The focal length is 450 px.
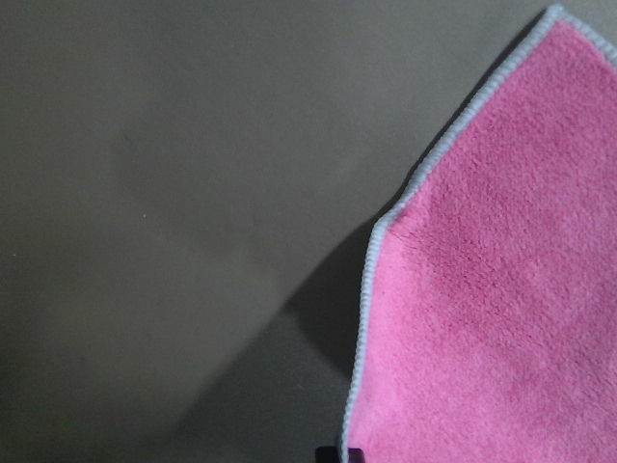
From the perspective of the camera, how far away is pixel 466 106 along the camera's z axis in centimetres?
20.4

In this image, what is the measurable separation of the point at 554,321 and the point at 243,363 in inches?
6.03

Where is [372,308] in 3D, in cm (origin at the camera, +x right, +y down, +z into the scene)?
(3.0, 3.5, 21.0)

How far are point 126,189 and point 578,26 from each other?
0.217 meters

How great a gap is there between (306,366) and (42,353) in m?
0.133

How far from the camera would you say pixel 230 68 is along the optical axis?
7.98 inches

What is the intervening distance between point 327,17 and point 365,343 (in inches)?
5.83

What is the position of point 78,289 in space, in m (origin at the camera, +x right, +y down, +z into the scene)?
(-0.113, 0.027, 0.220)

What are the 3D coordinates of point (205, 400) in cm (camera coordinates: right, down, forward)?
(-5.2, 8.5, 22.8)

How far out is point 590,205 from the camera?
0.207 metres

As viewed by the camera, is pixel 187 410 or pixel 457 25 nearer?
pixel 457 25

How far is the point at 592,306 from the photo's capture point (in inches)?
8.42

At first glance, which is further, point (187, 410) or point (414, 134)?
point (187, 410)

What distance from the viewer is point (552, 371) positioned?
219 millimetres

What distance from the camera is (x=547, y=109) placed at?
0.662ft

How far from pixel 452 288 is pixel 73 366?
0.192m

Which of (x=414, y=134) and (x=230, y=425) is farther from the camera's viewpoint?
(x=230, y=425)

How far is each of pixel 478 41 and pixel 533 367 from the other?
156 mm

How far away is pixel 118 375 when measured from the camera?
0.744 ft

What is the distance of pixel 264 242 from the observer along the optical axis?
21.5cm

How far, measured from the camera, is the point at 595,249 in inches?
8.26
